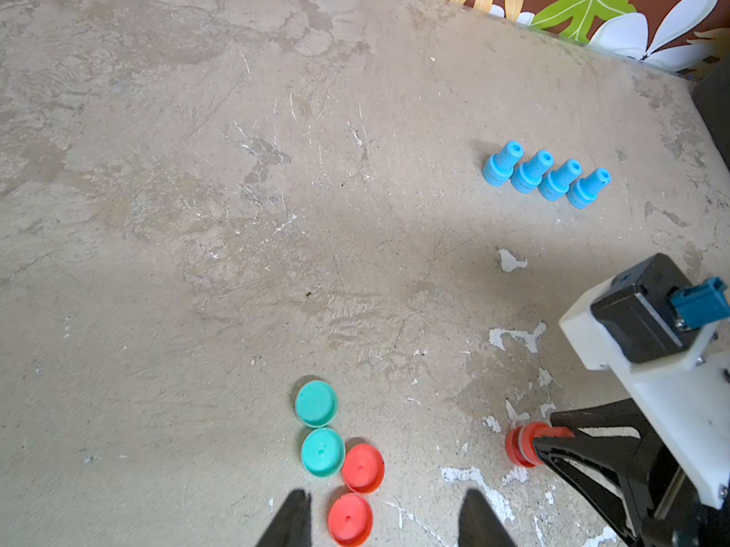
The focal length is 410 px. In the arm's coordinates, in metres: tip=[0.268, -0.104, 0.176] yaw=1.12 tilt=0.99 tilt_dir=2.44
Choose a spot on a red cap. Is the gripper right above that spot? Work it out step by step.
Red cap: at (363, 473)
Where the gripper would land: (287, 513)
Offset right in the picture ~ 0.044 m
Offset up in the picture ~ 0.020 m
Picture right, in the arm's axes = (cos(yaw), sin(yaw)) = (cos(1.12), sin(1.12)) = (0.436, 0.900)
Picture up, in the arm's axes = (-sin(yaw), cos(yaw)) = (-0.900, 0.436)
Move = offset right * picture right + offset up * picture up = 0.044 * (0.436, 0.900) + 0.020 * (-0.900, 0.436) = (0.001, 0.048) m
Target = tip + move = (0.268, -0.104) + (0.001, 0.048) = (0.269, -0.056) m
Distance to move = sqrt(0.001**2 + 0.048**2) = 0.048 m
Lined up (within 0.02 m)? 0.048 >= 0.02, so no
